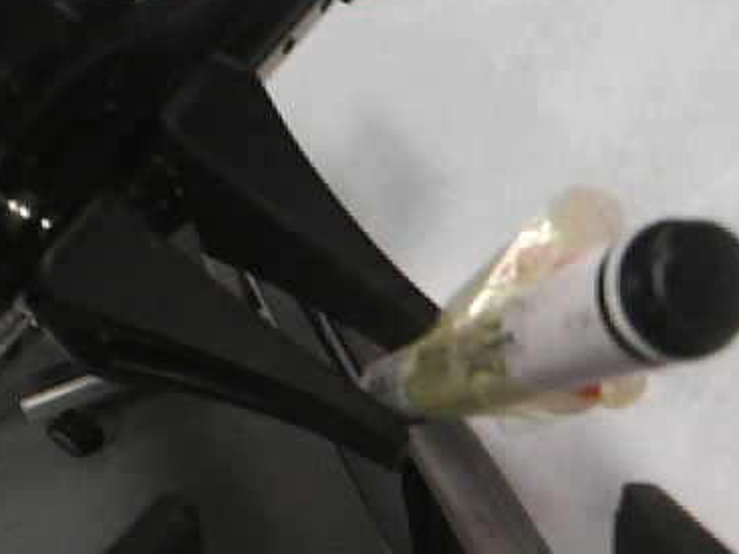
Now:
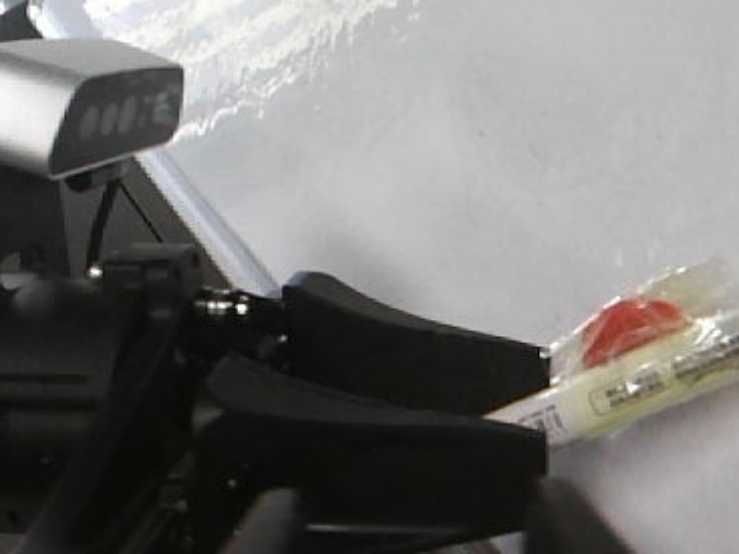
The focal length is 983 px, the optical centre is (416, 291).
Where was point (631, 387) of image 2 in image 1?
moved
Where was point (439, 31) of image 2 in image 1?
out of view
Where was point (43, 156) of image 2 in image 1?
out of view
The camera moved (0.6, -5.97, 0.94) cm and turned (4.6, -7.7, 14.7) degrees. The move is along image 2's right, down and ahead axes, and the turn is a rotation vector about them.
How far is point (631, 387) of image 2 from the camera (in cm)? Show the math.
In image 1: it moved, so can't triangulate
Depth by eye ≈ 26.0 cm
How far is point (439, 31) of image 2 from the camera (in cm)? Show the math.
In image 1: out of view, so can't triangulate
Depth by eye ≈ 36.8 cm
